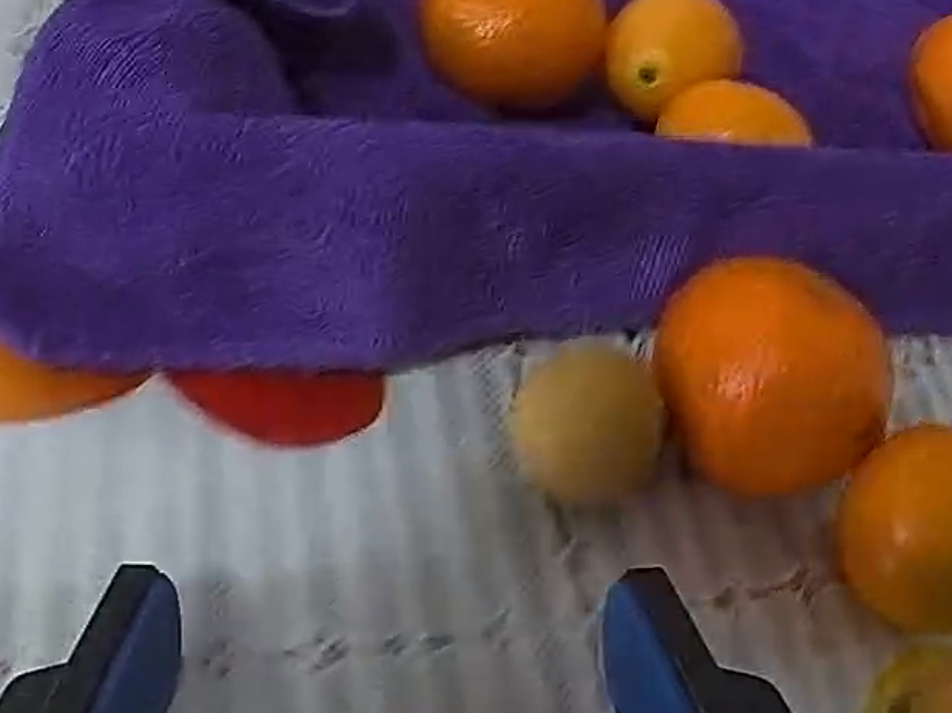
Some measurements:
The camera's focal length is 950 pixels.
Q: Using the small yellowish fruit seen at (590, 422) as the anchor, say whether the purple towel seen at (408, 202) is right or left of it in the image.
A: left
Q: Is the small yellowish fruit seen at (590, 422) less than 2 in wide from edge to edge?
A: yes
Q: On screen, must the purple towel seen at (408, 202) move down or up to reach the small yellowish fruit seen at (590, 422)?
A: down
